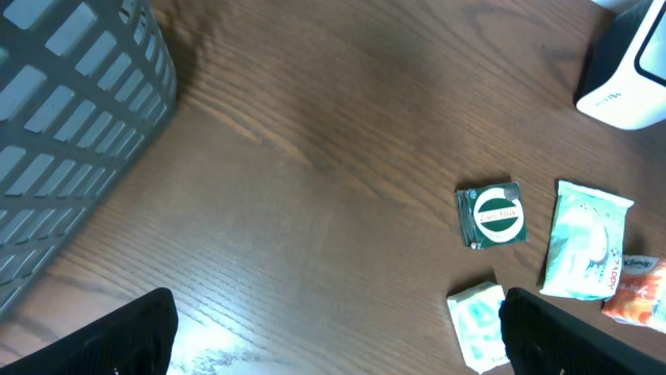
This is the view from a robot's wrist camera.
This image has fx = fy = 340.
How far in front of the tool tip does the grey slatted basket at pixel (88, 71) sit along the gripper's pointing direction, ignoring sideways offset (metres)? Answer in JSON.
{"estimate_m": 0.120}
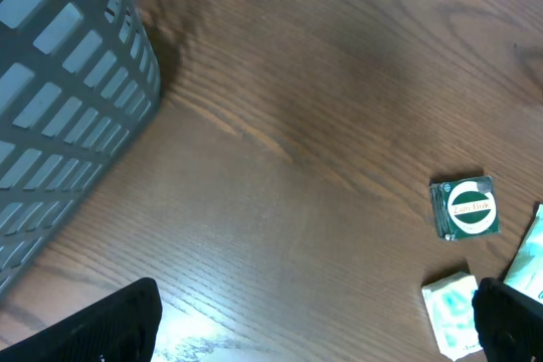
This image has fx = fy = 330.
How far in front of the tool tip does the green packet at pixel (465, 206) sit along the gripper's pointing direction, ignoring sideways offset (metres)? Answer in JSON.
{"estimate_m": 0.227}
